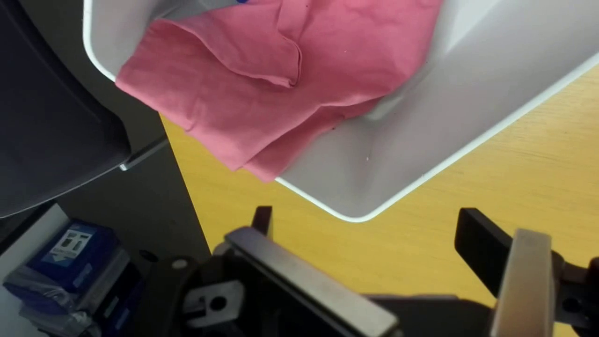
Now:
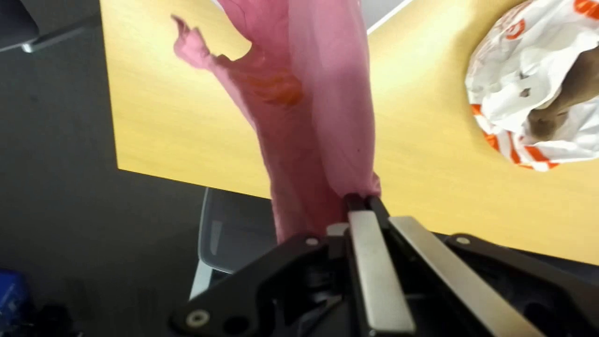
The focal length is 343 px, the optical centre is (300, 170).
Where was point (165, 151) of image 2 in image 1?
hidden
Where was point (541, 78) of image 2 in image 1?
out of view
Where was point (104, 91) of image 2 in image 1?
hidden
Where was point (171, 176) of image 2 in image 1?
hidden
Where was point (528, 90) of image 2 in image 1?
out of view
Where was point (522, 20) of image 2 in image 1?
out of view
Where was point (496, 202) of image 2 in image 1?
out of view
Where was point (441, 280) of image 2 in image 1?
on the gripper
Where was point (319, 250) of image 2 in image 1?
on the gripper
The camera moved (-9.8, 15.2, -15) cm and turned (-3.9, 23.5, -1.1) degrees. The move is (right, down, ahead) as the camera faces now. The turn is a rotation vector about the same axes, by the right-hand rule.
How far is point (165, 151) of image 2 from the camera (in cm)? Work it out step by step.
Same point in image 1: hidden, so can't triangulate
Estimated depth ≈ 82.2 cm
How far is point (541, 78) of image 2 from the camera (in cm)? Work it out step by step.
Same point in image 1: out of view, so can't triangulate
Estimated depth ≈ 54.8 cm
